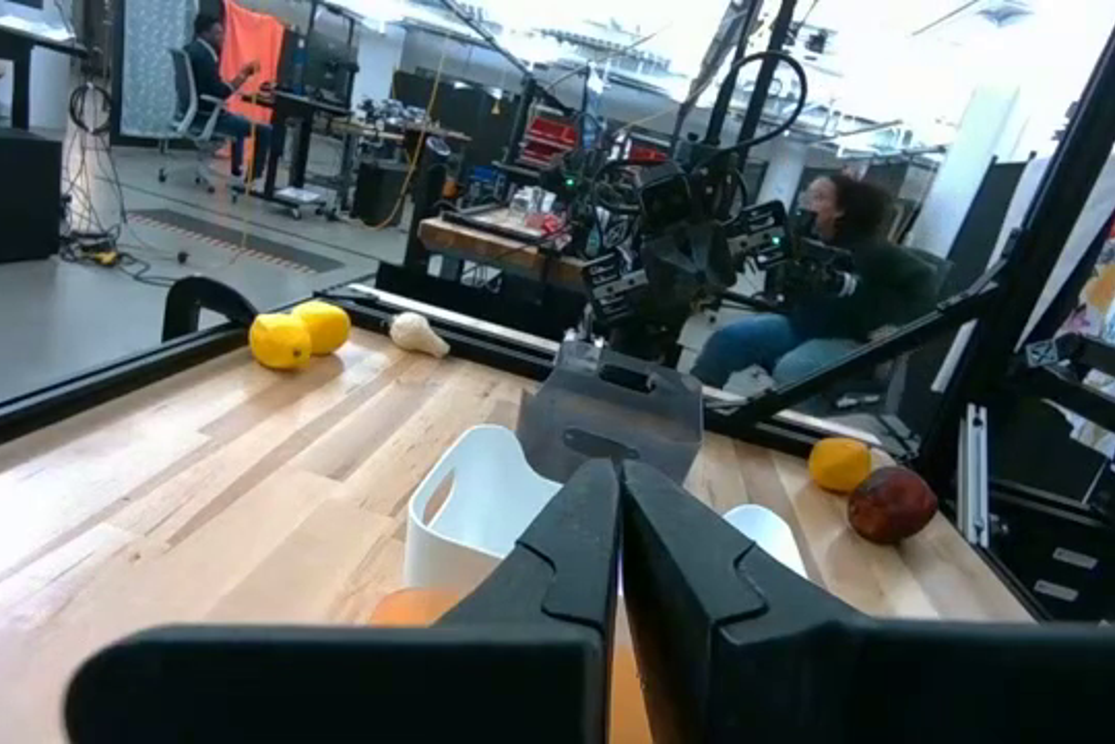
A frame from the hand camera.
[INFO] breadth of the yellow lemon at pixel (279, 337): 5 centimeters
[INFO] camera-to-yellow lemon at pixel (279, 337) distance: 60 centimeters
